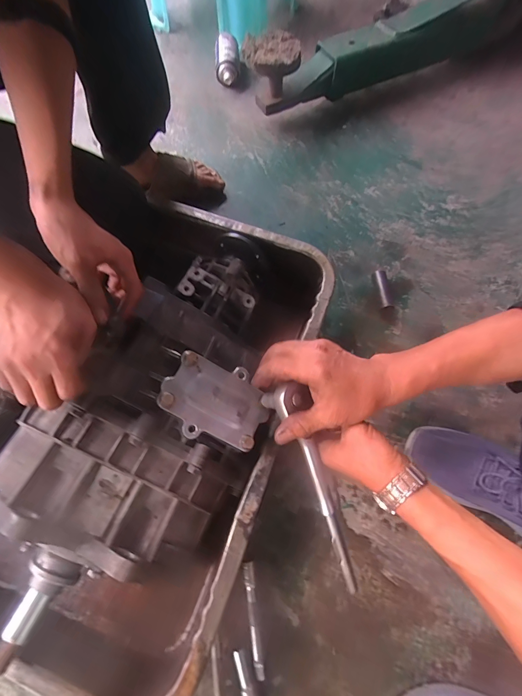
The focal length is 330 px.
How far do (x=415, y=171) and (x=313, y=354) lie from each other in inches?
27.10

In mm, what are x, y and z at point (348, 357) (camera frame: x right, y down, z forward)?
(91, 10, 349)

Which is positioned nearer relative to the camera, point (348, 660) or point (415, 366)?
point (415, 366)

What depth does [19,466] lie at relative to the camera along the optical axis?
32.5 cm

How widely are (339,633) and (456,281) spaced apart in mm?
626

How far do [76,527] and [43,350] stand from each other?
0.587 feet

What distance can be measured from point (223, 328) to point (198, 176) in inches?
15.99

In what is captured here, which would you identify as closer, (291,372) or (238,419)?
(291,372)

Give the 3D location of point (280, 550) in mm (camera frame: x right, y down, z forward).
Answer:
(28, 286, 473)

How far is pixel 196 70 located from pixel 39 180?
0.830 metres

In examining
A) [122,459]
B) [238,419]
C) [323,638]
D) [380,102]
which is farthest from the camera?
[380,102]

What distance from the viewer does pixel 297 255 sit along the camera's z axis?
556mm

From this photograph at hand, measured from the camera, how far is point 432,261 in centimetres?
68.8

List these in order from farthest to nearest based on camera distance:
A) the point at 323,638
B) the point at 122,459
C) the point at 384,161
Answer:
the point at 384,161
the point at 323,638
the point at 122,459

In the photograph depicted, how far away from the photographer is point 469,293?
2.135 feet

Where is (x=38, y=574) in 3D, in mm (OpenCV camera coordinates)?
(-225, 228, 337)

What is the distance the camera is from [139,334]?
1.295 ft

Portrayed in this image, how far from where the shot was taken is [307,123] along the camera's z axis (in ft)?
2.706

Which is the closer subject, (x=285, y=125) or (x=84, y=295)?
(x=84, y=295)

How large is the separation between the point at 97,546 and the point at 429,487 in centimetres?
32.2

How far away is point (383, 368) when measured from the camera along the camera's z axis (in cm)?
34.5

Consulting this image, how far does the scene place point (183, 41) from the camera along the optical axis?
95.4 cm

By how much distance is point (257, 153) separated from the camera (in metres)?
0.791
